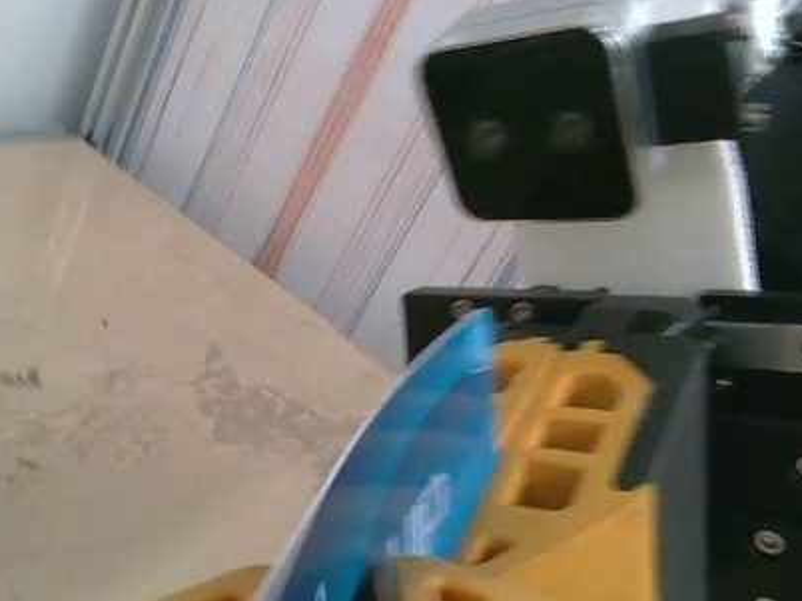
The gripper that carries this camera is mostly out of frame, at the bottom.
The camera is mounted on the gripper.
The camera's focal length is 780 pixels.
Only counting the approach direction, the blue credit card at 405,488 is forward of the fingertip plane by one centimetre.
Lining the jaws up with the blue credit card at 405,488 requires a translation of one centimetre to the right and one centimetre up.
